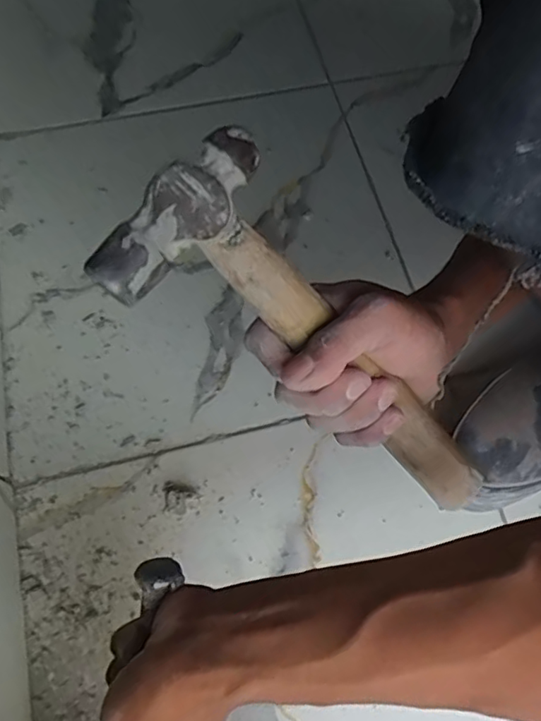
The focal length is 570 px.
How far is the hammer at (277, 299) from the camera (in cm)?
29.9
